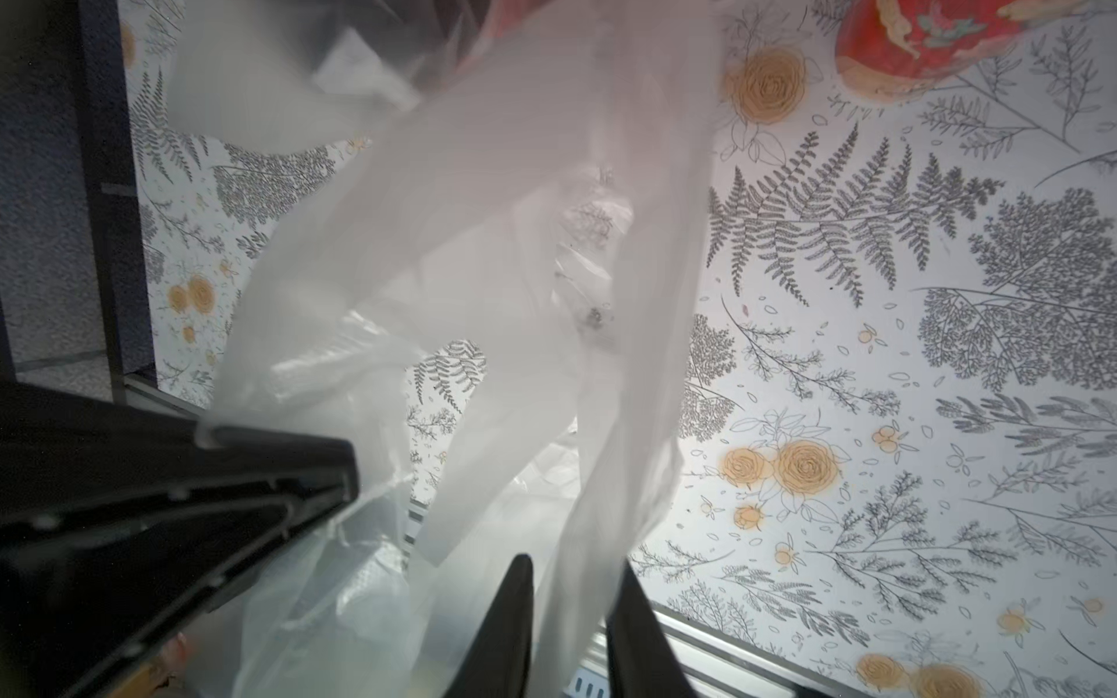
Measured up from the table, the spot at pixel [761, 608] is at 0.000 metres.
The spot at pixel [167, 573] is 0.257 metres above the table.
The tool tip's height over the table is 0.221 metres.
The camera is 0.299 metres above the table.
